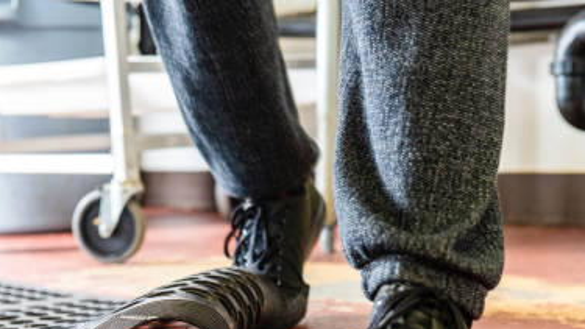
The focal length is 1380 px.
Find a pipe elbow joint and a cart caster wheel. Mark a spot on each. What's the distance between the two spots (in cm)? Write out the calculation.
Pipe elbow joint: at (582, 72), depth: about 208.4 cm
Cart caster wheel: at (119, 236), depth: about 202.2 cm
Difference across the image: about 73.3 cm
Depth difference = 208.4 - 202.2 = 6.2 cm
Straight-line distance = sqrt(difference across the image^2 + depth difference^2) = sqrt(73.3^2 + 6.2^2) = 73.6 cm
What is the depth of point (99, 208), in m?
2.037
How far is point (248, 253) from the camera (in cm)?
134.8
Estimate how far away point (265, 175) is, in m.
1.320
